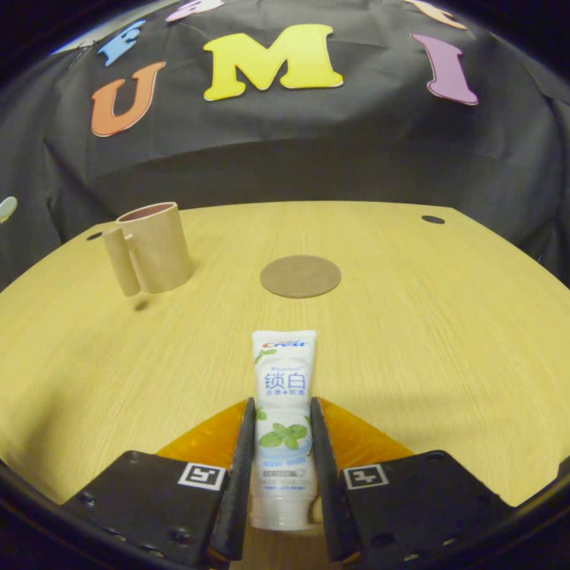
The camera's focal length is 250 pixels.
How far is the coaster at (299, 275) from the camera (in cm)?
29.0
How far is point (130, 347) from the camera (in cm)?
19.9
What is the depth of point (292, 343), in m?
0.165
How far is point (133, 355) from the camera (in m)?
0.191
